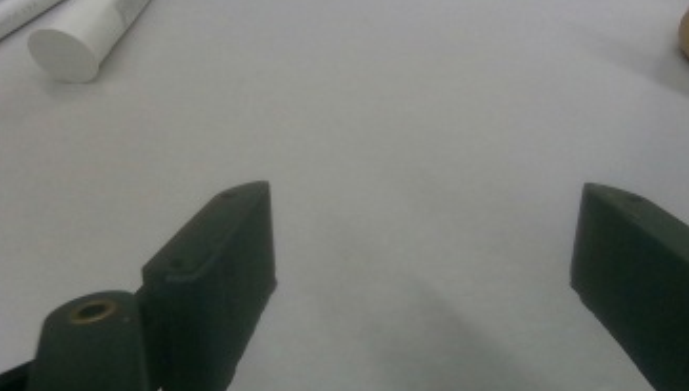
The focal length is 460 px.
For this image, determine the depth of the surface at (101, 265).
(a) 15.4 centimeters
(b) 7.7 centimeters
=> a
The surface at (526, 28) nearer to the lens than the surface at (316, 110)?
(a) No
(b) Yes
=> a
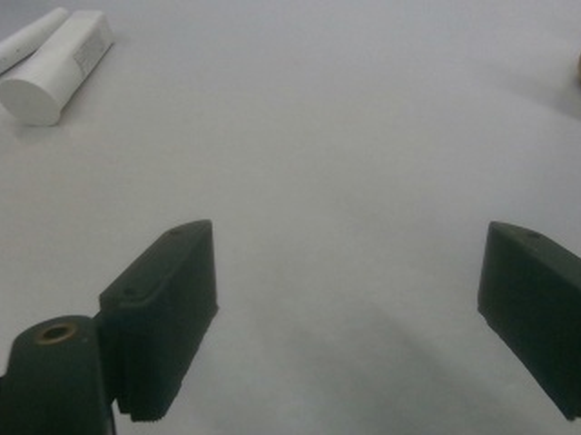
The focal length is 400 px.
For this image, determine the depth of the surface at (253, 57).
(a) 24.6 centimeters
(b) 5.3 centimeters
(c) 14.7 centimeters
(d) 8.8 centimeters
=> a
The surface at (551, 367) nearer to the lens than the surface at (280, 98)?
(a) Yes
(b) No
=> a
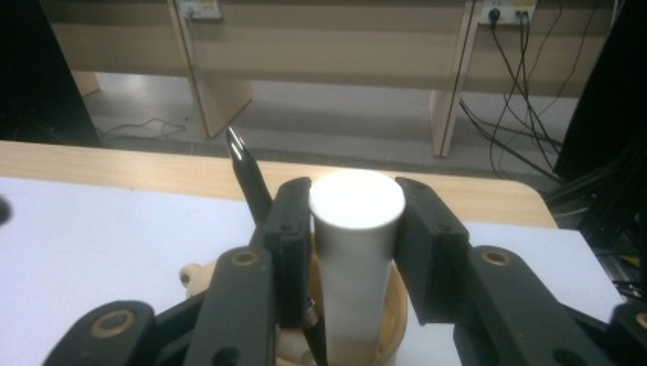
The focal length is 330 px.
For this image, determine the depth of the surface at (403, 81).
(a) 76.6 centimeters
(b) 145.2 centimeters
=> b
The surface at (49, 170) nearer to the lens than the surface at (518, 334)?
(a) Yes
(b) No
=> b
